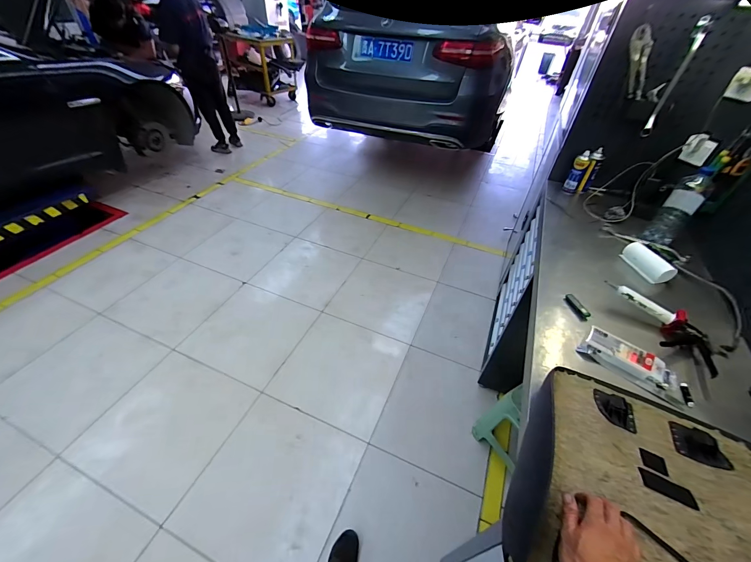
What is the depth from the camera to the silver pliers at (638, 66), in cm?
109.6
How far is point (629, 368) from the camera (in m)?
0.801
